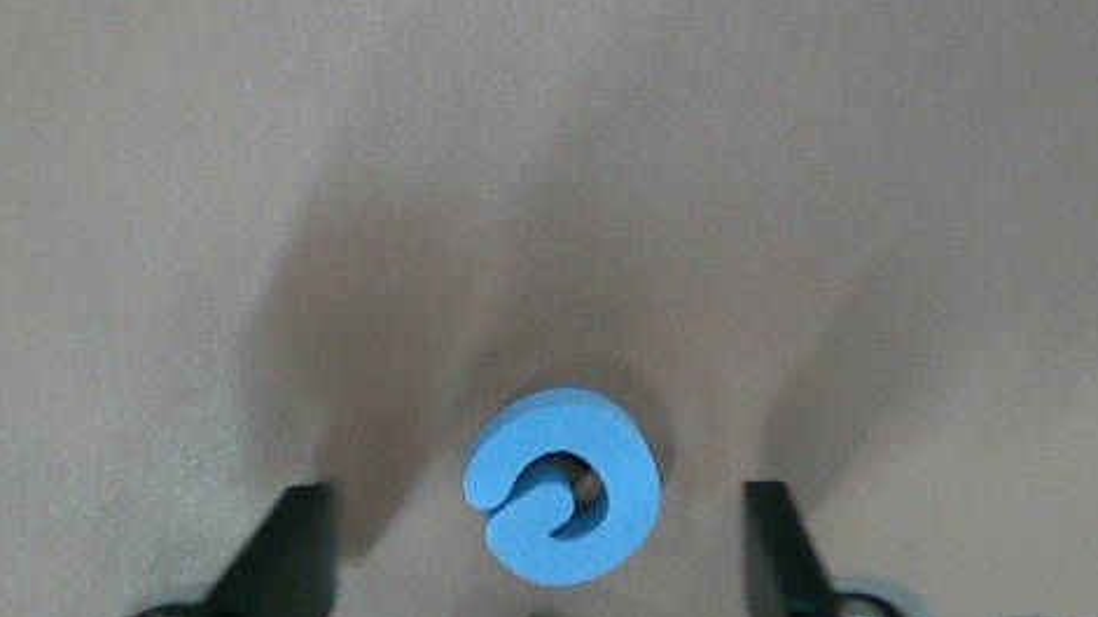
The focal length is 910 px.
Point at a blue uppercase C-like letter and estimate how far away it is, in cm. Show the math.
Position in the image: (557, 545)
Edges: (520, 400), (605, 571)
Span in the image = sqrt((605 - 520)^2 + (571 - 400)^2) = 191 px
True span ≈ 3.3 cm
Distance = focal length * true span / span in the image = 910 * 3.3 / 191 = 15.7 cm
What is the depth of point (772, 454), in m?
0.159
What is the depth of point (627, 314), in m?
0.154
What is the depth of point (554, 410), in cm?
14.9
